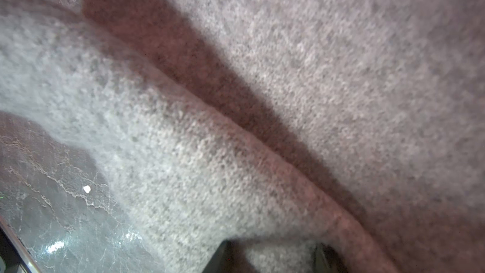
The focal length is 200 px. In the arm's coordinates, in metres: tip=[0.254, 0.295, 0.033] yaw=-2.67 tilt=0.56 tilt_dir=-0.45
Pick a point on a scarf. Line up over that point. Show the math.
Scarf: at (362, 83)
Where the gripper would land: (272, 254)
Offset right in the image ≈ 0.038 m
Offset up in the image ≈ 0.074 m
Image right, in the arm's axes = (cos(yaw), sin(yaw)) = (cos(-2.67), sin(-2.67)) = (-0.891, -0.454)
Image up, in the arm's axes = (-sin(yaw), cos(yaw)) = (0.454, -0.891)
Move = offset right · image right + offset up · image up = 0.038 · (-0.891, -0.454) + 0.074 · (0.454, -0.891) = (0.000, -0.083) m
Goal = tip + move = (0.254, 0.295) + (0.000, -0.083) = (0.254, 0.212) m
Distance to move = √(0.000² + (-0.083)²) = 0.083 m
Lined up before the move (within 0.02 m)? 0.083 ≥ 0.02, so no
